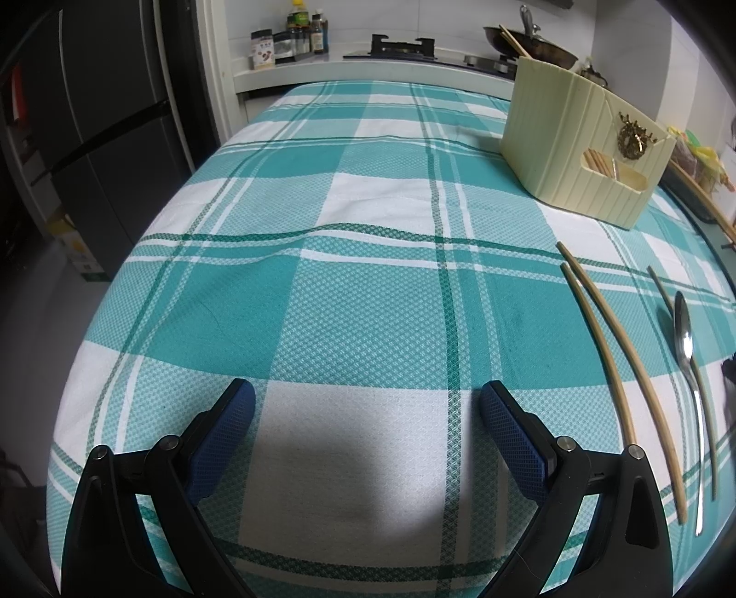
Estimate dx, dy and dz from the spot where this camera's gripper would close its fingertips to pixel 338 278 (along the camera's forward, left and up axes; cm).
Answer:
(1.8, 1.4, 4.9)

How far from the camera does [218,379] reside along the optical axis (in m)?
0.114

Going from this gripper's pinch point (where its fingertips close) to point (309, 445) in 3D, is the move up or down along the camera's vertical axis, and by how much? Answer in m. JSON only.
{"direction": "down", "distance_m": 0.020}

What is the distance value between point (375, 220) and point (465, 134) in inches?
8.97

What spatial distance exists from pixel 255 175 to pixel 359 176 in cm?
9.5

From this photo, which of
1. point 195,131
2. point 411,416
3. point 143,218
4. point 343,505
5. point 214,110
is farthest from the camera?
point 143,218

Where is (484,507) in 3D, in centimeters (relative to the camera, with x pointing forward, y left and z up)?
(8.2, -4.6, -7.8)

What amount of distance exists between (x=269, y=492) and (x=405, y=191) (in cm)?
20.5

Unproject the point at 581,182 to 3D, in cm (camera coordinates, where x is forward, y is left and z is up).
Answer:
(17.7, -18.7, 10.6)

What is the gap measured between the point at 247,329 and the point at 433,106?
44.0 cm

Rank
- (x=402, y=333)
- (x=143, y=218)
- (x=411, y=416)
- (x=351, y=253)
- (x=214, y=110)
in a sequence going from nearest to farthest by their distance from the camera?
(x=411, y=416) < (x=402, y=333) < (x=351, y=253) < (x=214, y=110) < (x=143, y=218)

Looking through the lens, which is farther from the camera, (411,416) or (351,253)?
(351,253)

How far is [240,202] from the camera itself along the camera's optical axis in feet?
0.644

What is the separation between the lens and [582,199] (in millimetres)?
189

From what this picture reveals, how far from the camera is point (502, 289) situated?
0.146 m

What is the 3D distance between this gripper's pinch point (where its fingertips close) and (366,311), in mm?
32

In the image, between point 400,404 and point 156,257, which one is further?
point 156,257

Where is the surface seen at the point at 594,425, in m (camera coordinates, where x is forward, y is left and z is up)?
(0.097, -0.113, -0.060)

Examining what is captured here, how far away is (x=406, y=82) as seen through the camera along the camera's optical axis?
0.473 metres

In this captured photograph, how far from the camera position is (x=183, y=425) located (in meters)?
0.099

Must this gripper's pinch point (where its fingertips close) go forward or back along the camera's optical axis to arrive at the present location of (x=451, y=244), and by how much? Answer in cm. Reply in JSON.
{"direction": "forward", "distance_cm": 3.6}

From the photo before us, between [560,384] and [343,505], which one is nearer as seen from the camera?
[343,505]

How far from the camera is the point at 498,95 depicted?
459mm

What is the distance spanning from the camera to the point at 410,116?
1.073ft

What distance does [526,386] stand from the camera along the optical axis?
112 mm

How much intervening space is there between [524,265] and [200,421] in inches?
7.34

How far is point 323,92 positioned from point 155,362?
21.10 inches
